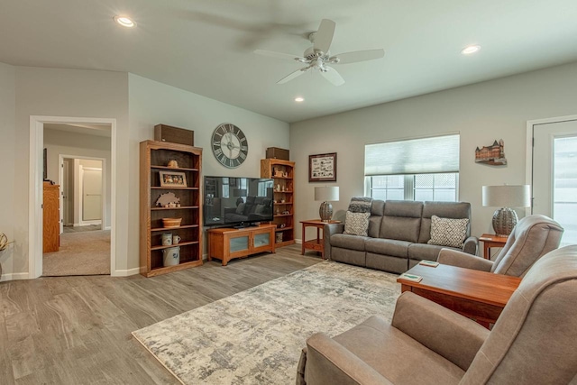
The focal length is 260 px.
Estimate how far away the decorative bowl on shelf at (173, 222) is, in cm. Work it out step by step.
Endpoints: (162, 222), (181, 222)
Real span ≈ 28.3 cm
Span in the image = 181 - 162 = 19 px
Depth = focal length × real span / span in the image = 260 × 28.3 / 19 = 387.3 cm
